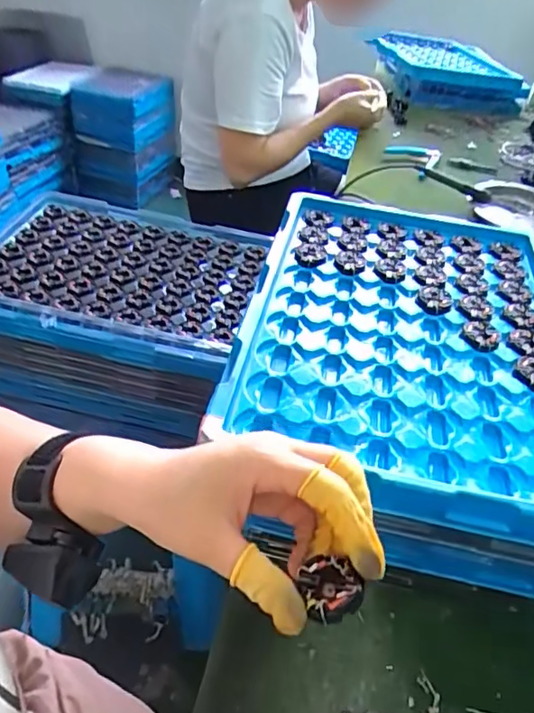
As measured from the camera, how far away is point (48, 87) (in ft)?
7.104

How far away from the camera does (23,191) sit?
6.366ft

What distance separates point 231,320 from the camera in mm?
673

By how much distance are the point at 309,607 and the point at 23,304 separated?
53.2 centimetres

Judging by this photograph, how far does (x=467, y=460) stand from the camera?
14.26 inches

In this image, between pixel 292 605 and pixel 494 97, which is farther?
pixel 494 97

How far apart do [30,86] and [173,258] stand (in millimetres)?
1899

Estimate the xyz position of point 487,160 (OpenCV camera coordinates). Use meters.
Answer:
(0.413, -0.367, 1.028)

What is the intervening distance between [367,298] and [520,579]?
9.88 inches

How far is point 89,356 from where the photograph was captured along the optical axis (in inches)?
25.66

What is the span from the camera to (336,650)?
0.358m

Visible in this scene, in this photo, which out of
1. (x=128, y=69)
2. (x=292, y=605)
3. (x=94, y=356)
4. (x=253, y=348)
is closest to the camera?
(x=292, y=605)

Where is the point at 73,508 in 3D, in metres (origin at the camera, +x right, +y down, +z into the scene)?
(-0.111, 0.088, 0.316)

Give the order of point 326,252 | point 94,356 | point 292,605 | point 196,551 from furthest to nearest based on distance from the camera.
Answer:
point 94,356
point 326,252
point 196,551
point 292,605

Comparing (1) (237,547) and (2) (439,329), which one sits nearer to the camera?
(1) (237,547)

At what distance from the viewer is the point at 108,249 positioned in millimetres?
764

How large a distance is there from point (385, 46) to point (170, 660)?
4.455 feet

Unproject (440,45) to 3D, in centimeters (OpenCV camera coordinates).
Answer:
(43.1, -77.2, 136.2)

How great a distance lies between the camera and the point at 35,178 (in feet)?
6.597

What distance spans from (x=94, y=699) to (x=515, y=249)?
573 mm

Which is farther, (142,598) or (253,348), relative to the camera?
(142,598)

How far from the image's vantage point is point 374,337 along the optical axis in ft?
1.483

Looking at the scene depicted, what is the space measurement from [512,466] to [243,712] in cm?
22.8
